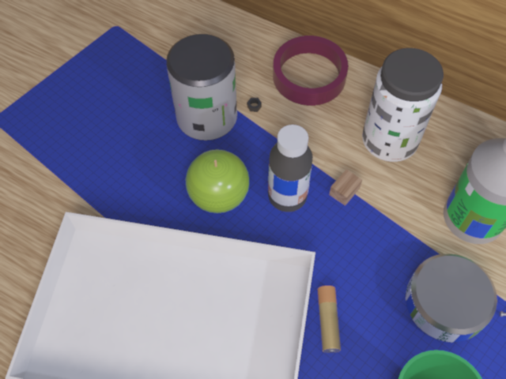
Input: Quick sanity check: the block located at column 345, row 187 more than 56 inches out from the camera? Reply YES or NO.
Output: NO.
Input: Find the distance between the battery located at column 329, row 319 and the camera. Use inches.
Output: 25.0 inches.
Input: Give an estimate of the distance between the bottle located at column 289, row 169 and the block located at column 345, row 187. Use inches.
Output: 3.8 inches.
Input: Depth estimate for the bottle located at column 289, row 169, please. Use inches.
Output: 25.2 inches.
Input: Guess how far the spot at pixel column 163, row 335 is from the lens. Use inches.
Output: 25.3 inches.
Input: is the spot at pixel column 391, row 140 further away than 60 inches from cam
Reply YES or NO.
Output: NO.
